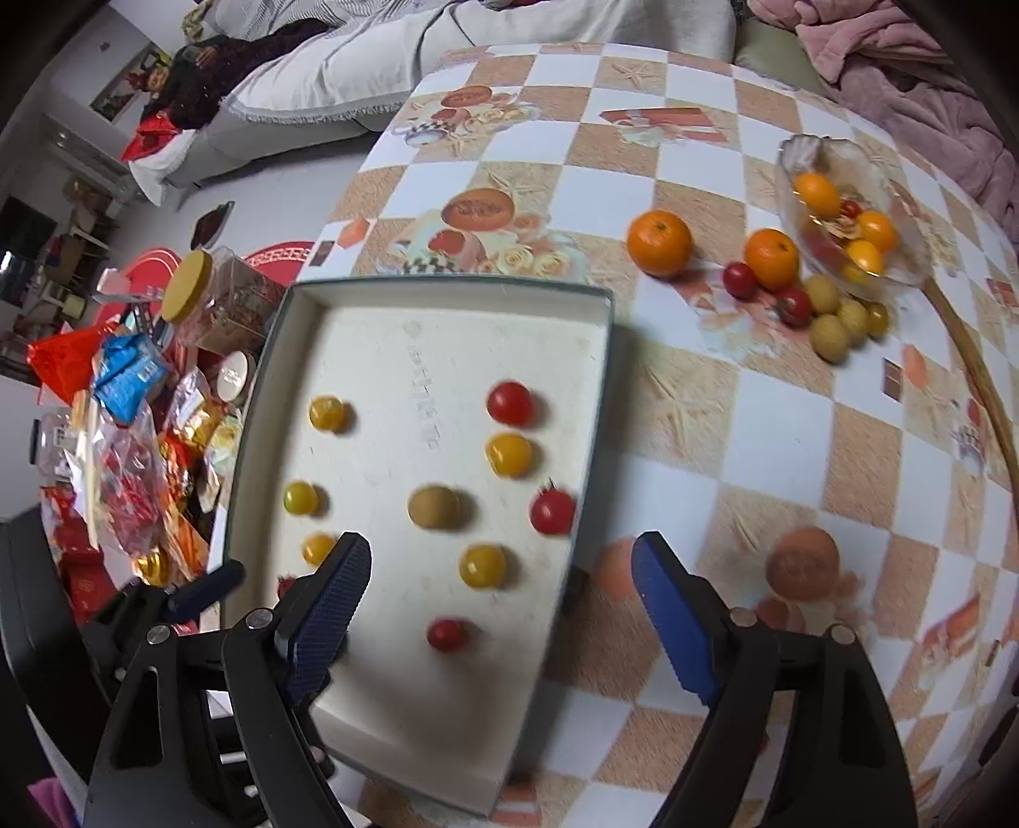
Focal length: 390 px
the red tomato at <511, 404> grip opening: 2 cm.
the yellow tomato at <511, 452> est. width: 2 cm.
lens-to-red tomato at <511, 404> distance: 19 cm.
front-most of the yellow tomato at <511, 452>, the shallow white tray: The yellow tomato.
